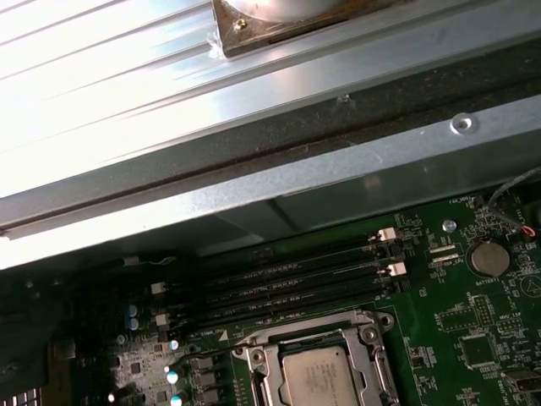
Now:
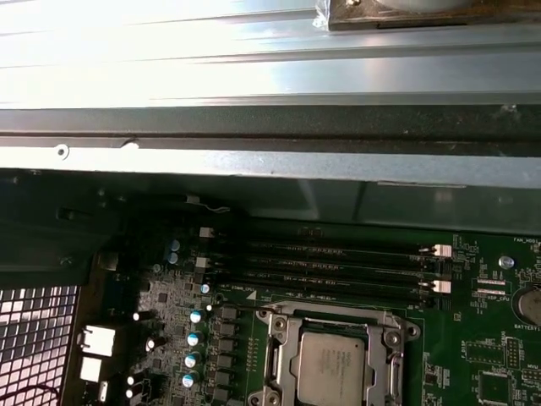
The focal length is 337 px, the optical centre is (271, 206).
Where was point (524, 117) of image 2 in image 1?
[360, 104]
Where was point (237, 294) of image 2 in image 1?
[208, 340]
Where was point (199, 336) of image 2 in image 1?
[183, 395]
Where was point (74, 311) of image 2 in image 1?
out of view
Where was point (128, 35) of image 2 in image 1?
[34, 117]
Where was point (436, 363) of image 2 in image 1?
[418, 344]
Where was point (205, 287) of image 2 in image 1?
[174, 343]
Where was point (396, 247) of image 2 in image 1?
[344, 244]
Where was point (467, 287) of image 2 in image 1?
[423, 260]
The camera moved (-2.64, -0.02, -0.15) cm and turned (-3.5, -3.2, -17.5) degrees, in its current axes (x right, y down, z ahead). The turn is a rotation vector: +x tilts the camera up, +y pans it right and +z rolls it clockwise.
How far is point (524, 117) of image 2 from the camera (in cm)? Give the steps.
Match in image 1: (360, 104)
Lens distortion: small
Corrected for the turn = (360, 104) rotated by (3.5, 3.2, 17.5) degrees = (413, 115)
Shift in x = 413 − 524 = -111 px
Pixels from centre = 413 − 271 = 142 px
Depth = (focal length × move right − pixels from centre × move ahead) ÷ shift = (337 × (-2.64) − 142 × (-0.15)) ÷ (-111) = (-889.68 − (-21.3)) ÷ (-111) = -868.38 ÷ (-111) = 7.8 cm
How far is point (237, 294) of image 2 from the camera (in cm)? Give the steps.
Match in image 1: (208, 340)
Lens distortion: small
Corrected for the turn = (208, 340) rotated by (3.5, 3.2, 17.5) degrees = (195, 294)
Shift in x = 195 − 237 = -42 px
Pixels from centre = 195 − 271 = -76 px
Depth = (focal length × move right − pixels from centre × move ahead) ÷ shift = (337 × (-2.64) − (-76) × (-0.15)) ÷ (-42) = (-889.68 − 11.4) ÷ (-42) = -901.08 ÷ (-42) = 21.5 cm
